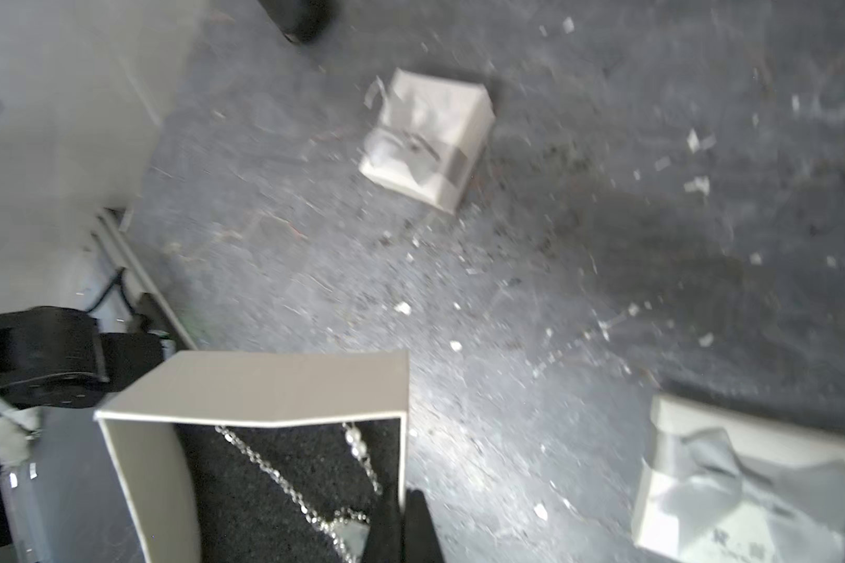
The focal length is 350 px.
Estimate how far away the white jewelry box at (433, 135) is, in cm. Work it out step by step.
True size ≈ 7.9 cm
Edges: (379, 114), (479, 154)
Size in pixels = √((479 - 379)² + (154 - 114)²) = 108 px
Distance from the camera = focal length × true size / size in pixels = 350 × 7.9 / 108 = 25.6 cm
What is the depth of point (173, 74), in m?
0.546
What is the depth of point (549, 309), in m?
0.229
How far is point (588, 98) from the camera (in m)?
0.227
